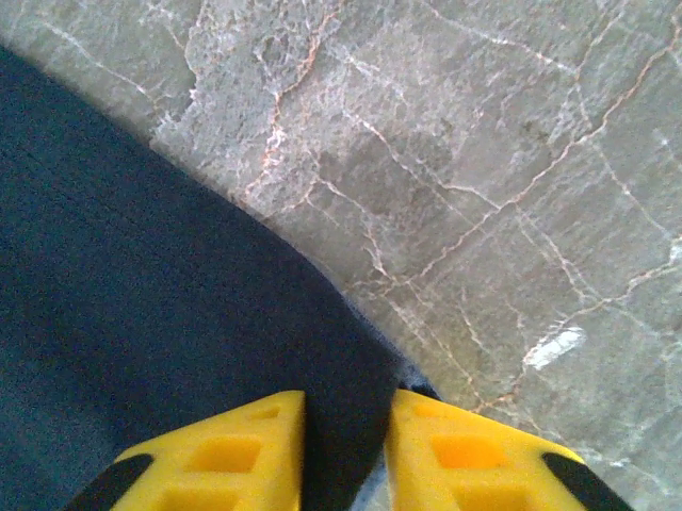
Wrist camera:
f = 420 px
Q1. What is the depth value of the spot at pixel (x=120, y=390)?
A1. The spot at pixel (x=120, y=390) sits about 97 millimeters away.

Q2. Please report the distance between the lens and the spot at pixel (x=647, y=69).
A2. About 82 millimeters from the camera.

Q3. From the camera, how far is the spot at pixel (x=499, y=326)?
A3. Roughly 92 millimeters from the viewpoint.

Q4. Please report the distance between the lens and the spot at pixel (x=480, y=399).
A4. That's 95 millimeters.

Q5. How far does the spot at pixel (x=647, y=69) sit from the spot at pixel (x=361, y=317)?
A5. Around 77 millimeters, point to point.

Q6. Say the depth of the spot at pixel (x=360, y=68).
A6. Maybe 86 millimeters.

